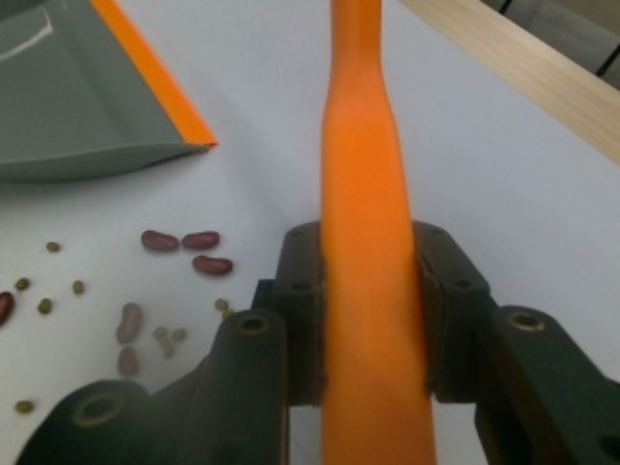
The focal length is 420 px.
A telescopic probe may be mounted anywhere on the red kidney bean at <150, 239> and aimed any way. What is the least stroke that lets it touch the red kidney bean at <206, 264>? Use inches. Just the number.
0.4
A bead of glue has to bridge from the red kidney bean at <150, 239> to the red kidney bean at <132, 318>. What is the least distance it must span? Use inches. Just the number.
1.1
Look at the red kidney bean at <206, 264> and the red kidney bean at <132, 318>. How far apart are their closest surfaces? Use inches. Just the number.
1.1
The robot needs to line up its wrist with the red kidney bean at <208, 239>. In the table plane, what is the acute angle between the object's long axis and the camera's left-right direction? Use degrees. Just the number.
1
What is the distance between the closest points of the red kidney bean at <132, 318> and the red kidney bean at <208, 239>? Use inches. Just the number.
1.2
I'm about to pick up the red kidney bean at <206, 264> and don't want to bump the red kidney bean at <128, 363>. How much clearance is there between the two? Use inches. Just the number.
1.5
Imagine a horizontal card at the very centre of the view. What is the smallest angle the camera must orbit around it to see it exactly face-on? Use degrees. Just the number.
34
